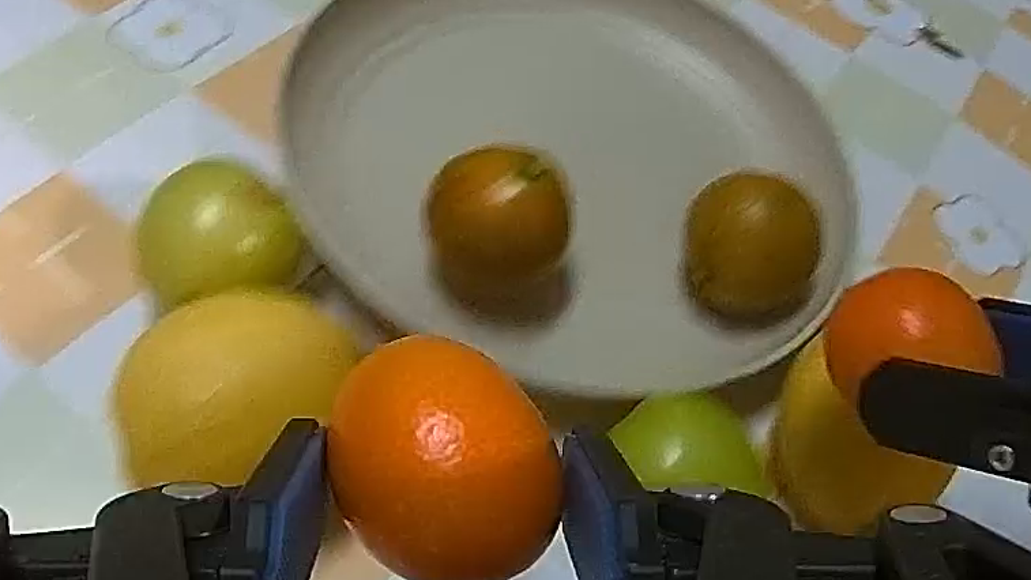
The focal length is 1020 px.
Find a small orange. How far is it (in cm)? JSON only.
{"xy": [443, 466], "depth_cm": 13.8}
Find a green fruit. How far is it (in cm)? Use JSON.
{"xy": [215, 226], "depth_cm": 26.4}
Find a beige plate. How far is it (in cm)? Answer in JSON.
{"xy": [586, 61], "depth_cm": 38.2}
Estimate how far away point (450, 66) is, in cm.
36.8
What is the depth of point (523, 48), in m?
0.381
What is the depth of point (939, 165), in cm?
39.1
